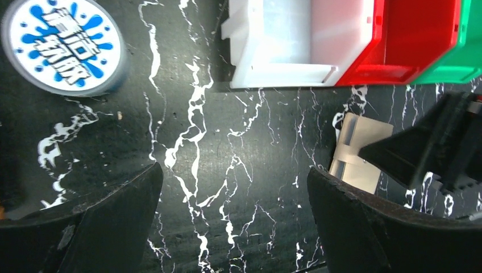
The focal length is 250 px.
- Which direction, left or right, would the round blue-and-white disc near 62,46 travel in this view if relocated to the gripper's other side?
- Right.
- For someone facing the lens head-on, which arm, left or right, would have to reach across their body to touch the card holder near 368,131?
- Right.
